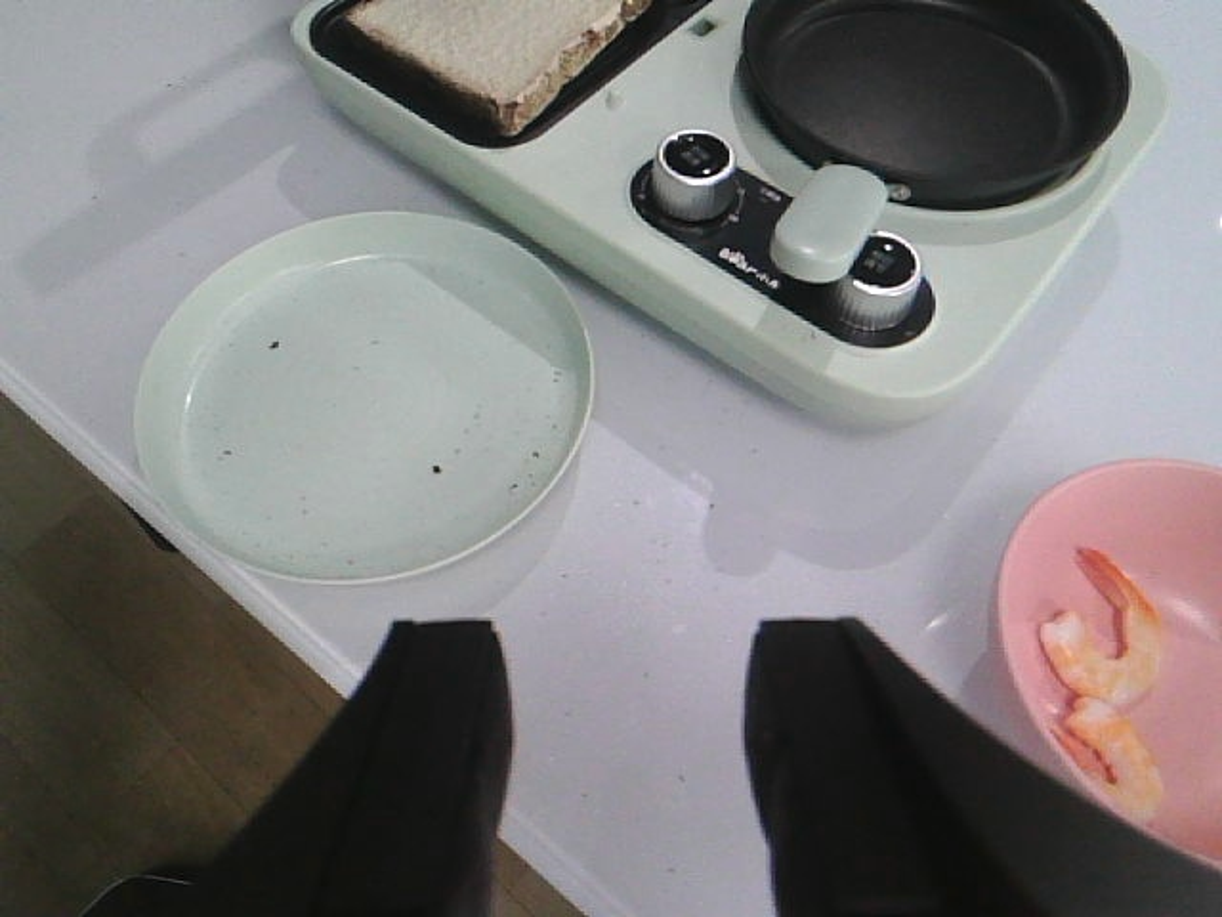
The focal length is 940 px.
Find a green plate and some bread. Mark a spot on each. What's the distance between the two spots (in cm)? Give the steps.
Green plate: pixel (363, 390), depth: about 40.4 cm
Bread: pixel (501, 37), depth: about 41.6 cm
Difference in the image plane: about 16.6 cm
Depth difference = 41.6 - 40.4 = 1.2 cm
Distance = sqrt(difference in the image plane^2 + depth difference^2) = sqrt(16.6^2 + 1.2^2) = 16.6 cm
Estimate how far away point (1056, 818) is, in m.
0.072
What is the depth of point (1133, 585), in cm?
34.8
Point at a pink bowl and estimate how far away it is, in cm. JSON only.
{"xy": [1144, 516], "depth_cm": 33.8}
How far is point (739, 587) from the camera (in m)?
0.366
